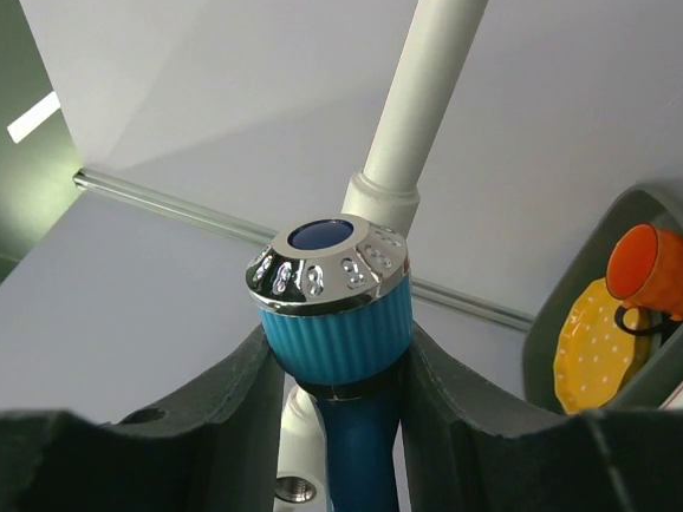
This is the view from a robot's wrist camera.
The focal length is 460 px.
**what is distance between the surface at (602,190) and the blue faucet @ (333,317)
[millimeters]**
around 633 millimeters

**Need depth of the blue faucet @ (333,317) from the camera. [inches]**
around 3.9 inches

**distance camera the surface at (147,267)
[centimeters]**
around 82.6 centimeters

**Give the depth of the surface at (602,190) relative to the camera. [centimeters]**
around 61.5 centimeters

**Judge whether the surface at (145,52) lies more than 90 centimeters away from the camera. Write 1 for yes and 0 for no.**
0

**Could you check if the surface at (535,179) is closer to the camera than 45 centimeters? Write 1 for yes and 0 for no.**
0

